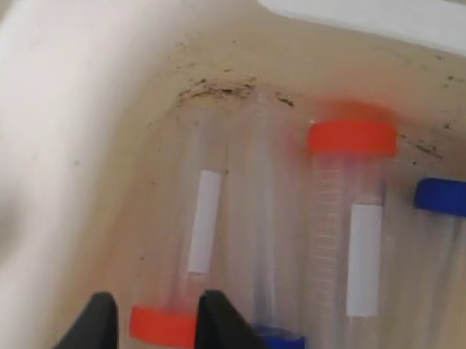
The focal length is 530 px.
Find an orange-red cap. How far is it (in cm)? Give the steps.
Pixel: (335, 136)
Opposite edges: (351, 153), (353, 120)
Size in pixels = sqrt((353 - 351)**2 + (153 - 120)**2) = 33 px
Real size ~ 1.3 cm
Depth = focal length * real size / size in pixels = 530 * 1.3 / 33 = 20.9 cm
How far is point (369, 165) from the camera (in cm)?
23.0
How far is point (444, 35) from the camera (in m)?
0.141
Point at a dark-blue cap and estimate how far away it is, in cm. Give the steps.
Pixel: (443, 196)
Opposite edges: (459, 216), (465, 181)
Size in pixels = sqrt((465 - 459)**2 + (216 - 181)**2) = 36 px
Real size ~ 1.4 cm
Depth = focal length * real size / size in pixels = 530 * 1.4 / 36 = 20.6 cm
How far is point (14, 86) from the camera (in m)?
0.135
